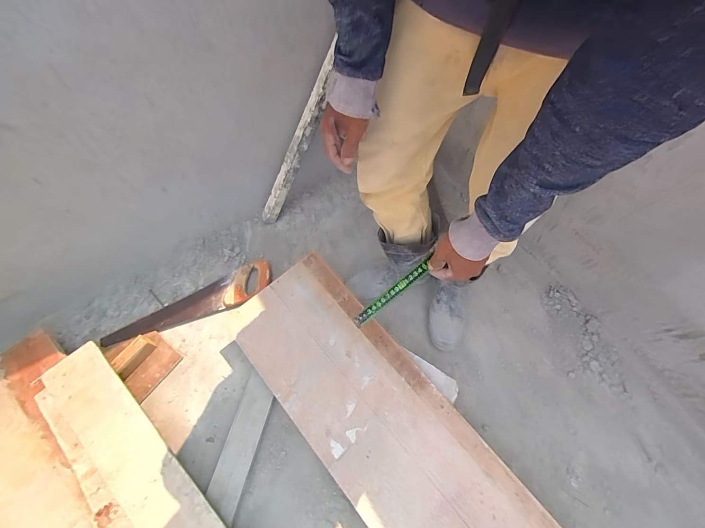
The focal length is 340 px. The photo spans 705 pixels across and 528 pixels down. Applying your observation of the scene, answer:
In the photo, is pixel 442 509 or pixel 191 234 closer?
pixel 442 509

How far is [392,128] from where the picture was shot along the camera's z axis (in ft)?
1.82

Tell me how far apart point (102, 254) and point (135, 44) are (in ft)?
1.73

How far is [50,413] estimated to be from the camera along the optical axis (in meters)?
0.76

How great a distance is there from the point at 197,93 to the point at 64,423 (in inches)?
31.26

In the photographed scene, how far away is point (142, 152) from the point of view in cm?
76.4

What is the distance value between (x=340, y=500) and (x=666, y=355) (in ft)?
2.73

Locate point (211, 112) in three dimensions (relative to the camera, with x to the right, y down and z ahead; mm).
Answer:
(-341, -368, 826)

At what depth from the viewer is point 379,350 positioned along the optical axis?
2.700 ft

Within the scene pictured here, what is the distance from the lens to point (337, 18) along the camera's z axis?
1.354ft

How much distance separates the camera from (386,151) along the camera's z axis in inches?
22.72

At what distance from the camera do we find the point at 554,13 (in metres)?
0.38

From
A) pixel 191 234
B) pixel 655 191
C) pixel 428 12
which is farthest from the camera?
pixel 191 234

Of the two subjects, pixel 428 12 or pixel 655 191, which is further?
pixel 655 191

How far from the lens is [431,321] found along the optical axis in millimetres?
917

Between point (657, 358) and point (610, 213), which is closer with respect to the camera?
point (610, 213)

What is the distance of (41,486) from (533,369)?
1.16m

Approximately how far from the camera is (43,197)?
0.65 meters

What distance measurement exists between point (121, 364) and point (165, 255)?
1.085 ft

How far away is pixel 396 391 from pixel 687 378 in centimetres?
67.4

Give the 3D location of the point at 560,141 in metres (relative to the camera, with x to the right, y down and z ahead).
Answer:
(0.202, -0.119, 0.331)

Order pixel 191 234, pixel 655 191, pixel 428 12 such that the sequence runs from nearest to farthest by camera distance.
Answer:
pixel 428 12, pixel 655 191, pixel 191 234

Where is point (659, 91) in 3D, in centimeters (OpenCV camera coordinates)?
(23.5, -13.2, 26.1)
